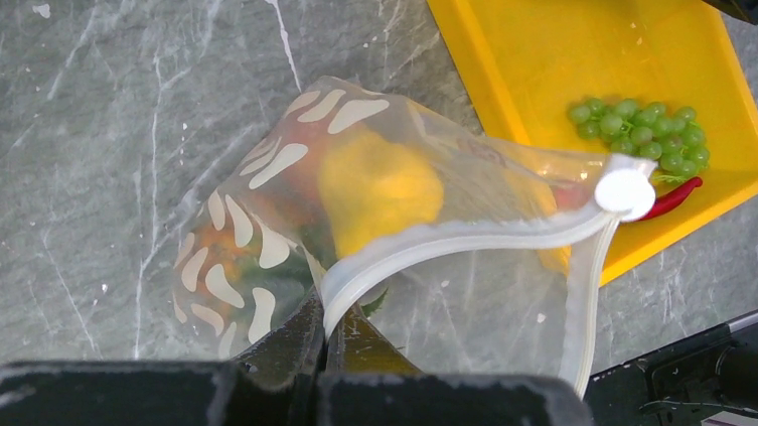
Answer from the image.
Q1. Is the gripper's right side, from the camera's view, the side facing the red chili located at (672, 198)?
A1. Yes.

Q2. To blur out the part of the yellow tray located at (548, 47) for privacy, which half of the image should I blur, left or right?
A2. Right.

